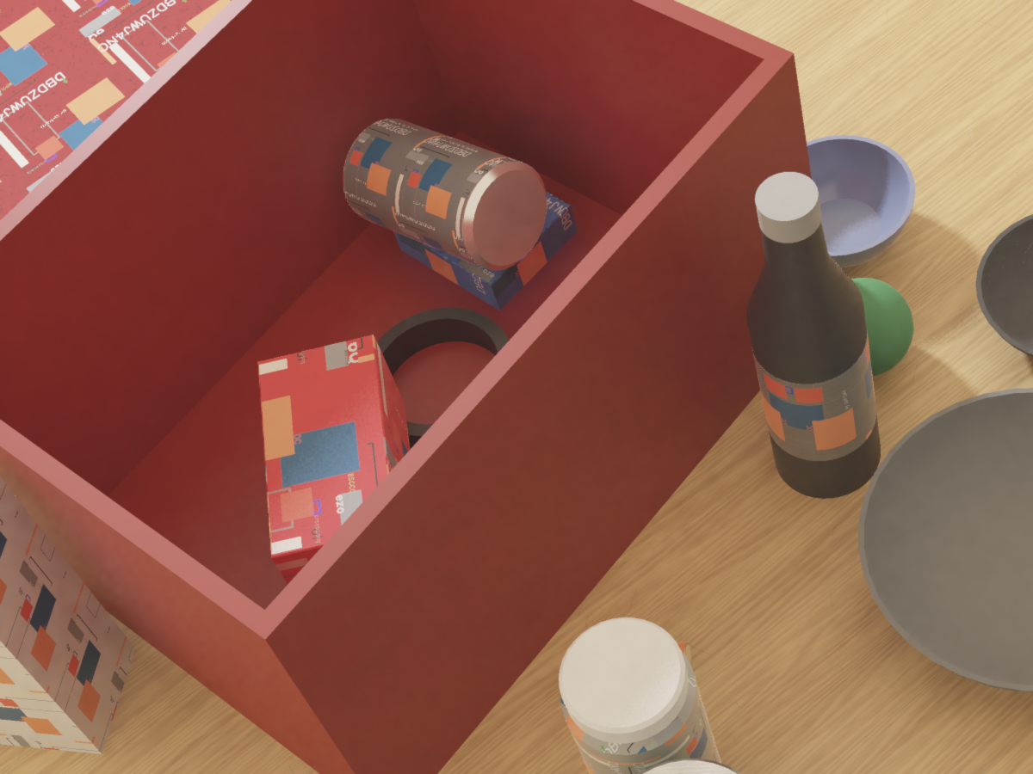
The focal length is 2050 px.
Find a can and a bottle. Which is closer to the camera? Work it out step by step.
Can: pixel (445, 193), depth ≈ 119.2 cm
Bottle: pixel (811, 348), depth ≈ 103.0 cm
Depths: 103.0 < 119.2
Closer: bottle
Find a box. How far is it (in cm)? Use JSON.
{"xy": [325, 441], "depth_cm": 111.6}
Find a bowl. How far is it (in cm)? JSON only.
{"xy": [860, 195], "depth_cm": 125.1}
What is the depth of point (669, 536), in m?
1.15
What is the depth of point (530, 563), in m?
1.07
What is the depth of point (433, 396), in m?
1.24
